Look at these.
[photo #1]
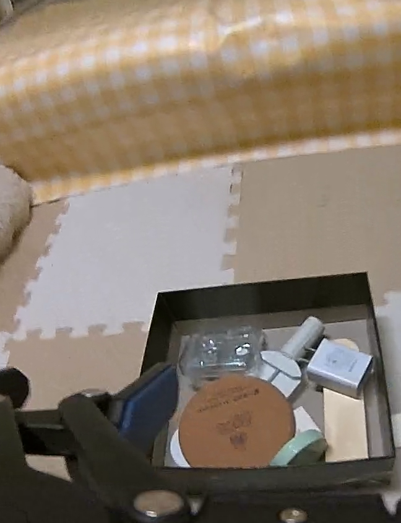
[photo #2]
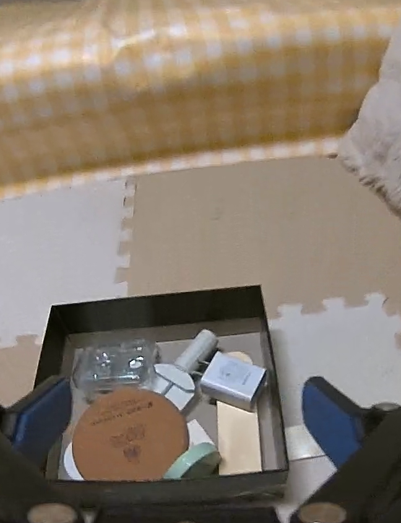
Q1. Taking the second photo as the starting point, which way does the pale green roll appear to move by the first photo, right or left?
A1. right

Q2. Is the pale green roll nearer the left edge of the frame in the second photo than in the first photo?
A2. yes

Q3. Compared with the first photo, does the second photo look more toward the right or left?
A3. right

